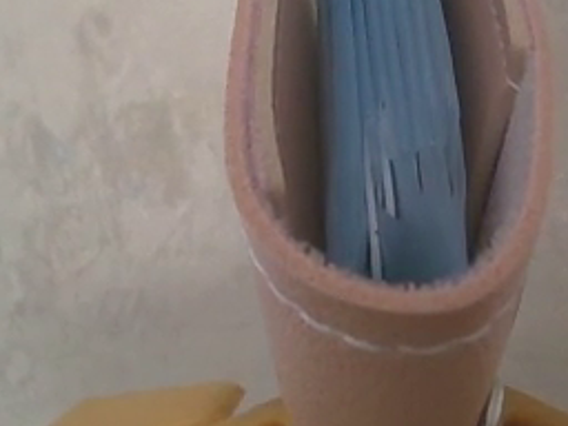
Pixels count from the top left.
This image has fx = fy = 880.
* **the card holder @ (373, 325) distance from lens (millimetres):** 47
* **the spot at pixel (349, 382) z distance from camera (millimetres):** 52
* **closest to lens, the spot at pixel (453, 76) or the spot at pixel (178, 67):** spot at pixel (453, 76)
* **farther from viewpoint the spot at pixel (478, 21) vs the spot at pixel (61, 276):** spot at pixel (61, 276)
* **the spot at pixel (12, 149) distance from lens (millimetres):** 450
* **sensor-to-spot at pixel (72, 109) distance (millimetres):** 387
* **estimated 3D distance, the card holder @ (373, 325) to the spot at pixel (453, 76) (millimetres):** 30
